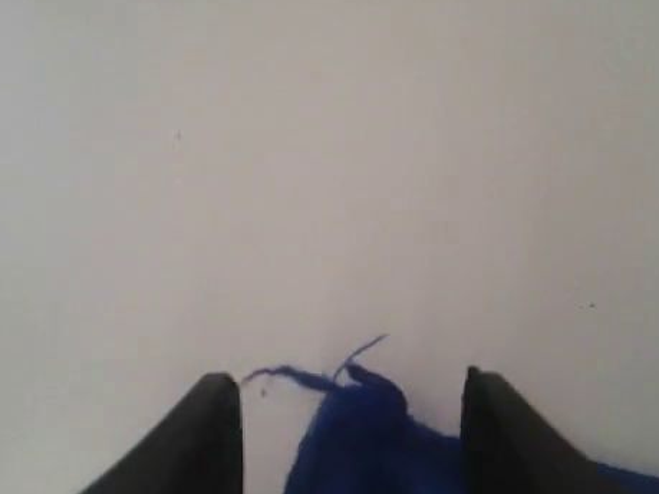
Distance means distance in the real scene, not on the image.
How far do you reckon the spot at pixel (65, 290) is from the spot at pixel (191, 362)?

1.6 in

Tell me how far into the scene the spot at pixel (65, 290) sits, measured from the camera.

7.5 in

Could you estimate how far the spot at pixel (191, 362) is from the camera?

7.3 in

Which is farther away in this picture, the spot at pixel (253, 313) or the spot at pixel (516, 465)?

the spot at pixel (253, 313)

